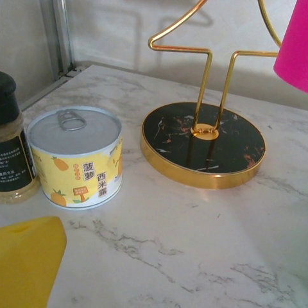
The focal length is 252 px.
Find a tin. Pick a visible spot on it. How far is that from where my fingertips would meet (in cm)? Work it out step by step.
Where the fingertips would meet: at (190, 231), depth ~ 9.5 cm
Tin: at (76, 157), depth ~ 18.8 cm
Ahead = object depth - fingertip depth = 18.8 - 9.5 = 9.3 cm
Right of the fingertips ~ -8.4 cm
Down from the fingertips ~ -2.6 cm
Total distance = sqrt(ahead**2 + right**2 + down**2) = sqrt(9.3**2 + (-8.4)**2 + (-2.6)**2) = 12.8 cm
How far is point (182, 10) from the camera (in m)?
0.41
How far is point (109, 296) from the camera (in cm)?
17.2
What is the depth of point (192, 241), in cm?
21.4
